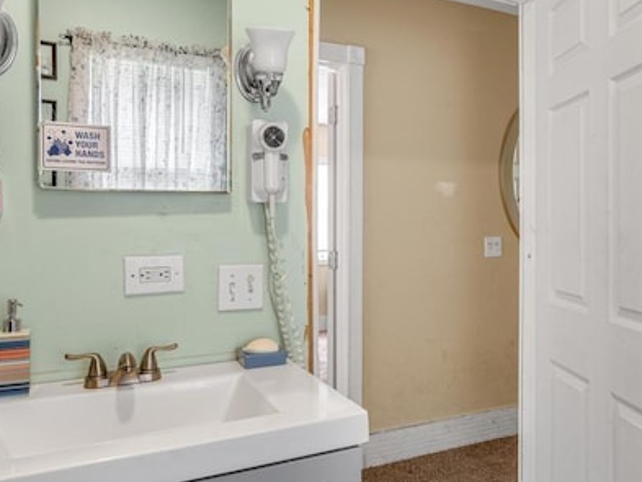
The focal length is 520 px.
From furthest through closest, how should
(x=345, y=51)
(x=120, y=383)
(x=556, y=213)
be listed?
(x=345, y=51) → (x=556, y=213) → (x=120, y=383)

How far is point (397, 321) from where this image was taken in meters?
2.67

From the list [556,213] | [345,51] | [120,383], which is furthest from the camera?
[345,51]

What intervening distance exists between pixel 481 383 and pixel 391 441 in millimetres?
621

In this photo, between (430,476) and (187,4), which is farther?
(430,476)

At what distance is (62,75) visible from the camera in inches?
49.2

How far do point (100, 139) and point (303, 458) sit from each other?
863mm

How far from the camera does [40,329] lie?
49.0 inches

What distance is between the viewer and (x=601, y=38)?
1.30m

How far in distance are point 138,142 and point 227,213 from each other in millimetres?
274

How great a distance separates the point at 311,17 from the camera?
1.46 meters

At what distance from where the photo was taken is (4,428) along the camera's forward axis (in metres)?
1.09

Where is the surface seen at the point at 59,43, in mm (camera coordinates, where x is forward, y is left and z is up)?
(1240, 592, 453)

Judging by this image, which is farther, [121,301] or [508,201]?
[508,201]

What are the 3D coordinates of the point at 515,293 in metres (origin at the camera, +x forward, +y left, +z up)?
(2.91, -1.12, -0.30)

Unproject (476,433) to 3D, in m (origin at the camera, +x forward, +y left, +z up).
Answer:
(2.84, -0.87, -1.07)

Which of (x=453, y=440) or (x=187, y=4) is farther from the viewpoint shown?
(x=453, y=440)

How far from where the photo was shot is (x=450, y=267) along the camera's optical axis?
9.08ft

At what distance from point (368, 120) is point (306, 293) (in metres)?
1.36

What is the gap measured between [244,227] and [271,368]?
37cm

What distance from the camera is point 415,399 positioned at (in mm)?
2723

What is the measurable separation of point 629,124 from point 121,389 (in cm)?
132

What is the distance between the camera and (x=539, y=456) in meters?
1.74
